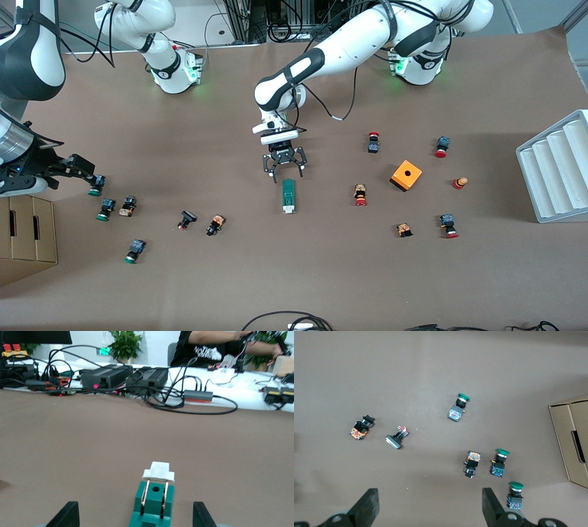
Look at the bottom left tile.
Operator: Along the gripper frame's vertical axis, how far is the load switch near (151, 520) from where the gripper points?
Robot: 2.1 centimeters down
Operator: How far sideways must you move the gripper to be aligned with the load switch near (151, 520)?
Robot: 1.0 centimeters right
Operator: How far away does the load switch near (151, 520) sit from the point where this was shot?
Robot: 19.8 centimeters
